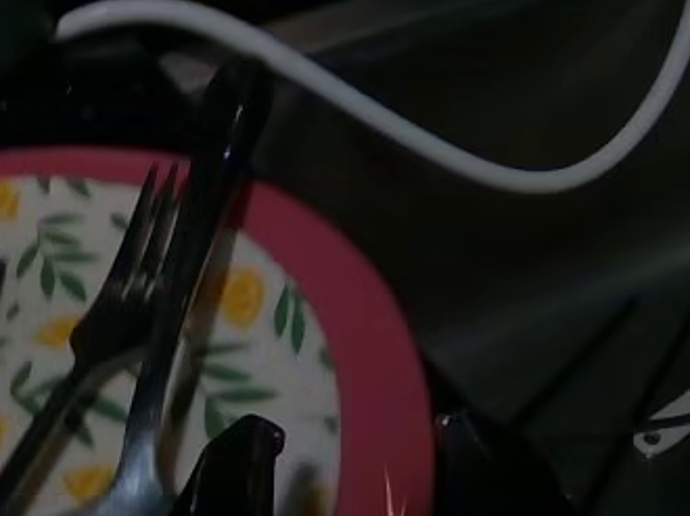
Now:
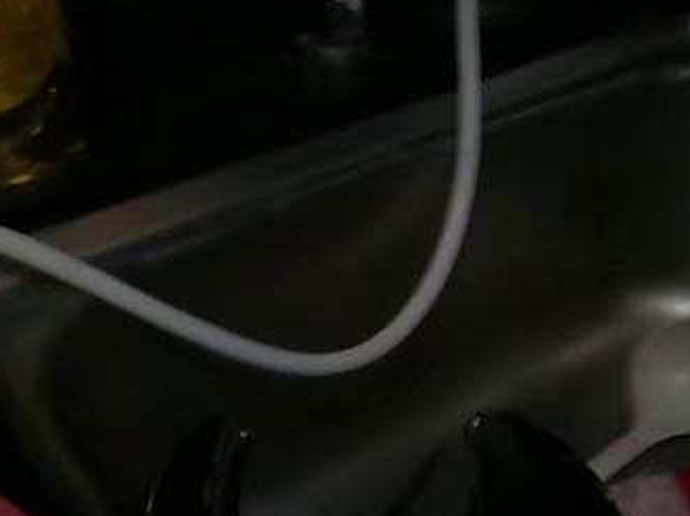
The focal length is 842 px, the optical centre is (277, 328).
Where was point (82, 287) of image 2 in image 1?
[298, 77]
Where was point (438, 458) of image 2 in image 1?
[633, 308]
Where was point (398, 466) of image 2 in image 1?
[590, 312]
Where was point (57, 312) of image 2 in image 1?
[274, 99]
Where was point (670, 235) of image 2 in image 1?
out of view
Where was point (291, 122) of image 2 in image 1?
out of view
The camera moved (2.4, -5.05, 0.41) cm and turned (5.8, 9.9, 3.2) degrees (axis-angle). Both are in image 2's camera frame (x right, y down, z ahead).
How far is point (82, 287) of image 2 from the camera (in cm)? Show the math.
Same point in image 1: (298, 77)
Lens distortion: small
Corrected for the turn = (298, 77) rotated by (-5.8, -9.9, -3.2) degrees = (141, 168)
Parallax in y = 168 - 287 = -119 px
Pixels from centre = 168 - 328 = -160 px
Depth = (focal length · move down - pixels from centre · move ahead) / parallax = (842 · (-5.05) - (-160) · 0.41) / (-119) = (-4252.1 - (-65.6)) / (-119) = -4186.5 / (-119) = 35.2 cm
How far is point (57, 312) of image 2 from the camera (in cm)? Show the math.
Same point in image 1: (274, 99)
Lens distortion: small
Corrected for the turn = (274, 99) rotated by (-5.8, -9.9, -3.2) degrees = (118, 190)
Parallax in y = 190 - 312 = -122 px
Pixels from centre = 190 - 328 = -138 px
Depth = (focal length · move down - pixels from centre · move ahead) / parallax = (842 · (-5.05) - (-138) · 0.41) / (-122) = (-4252.1 - (-56.58)) / (-122) = -4195.52 / (-122) = 34.4 cm
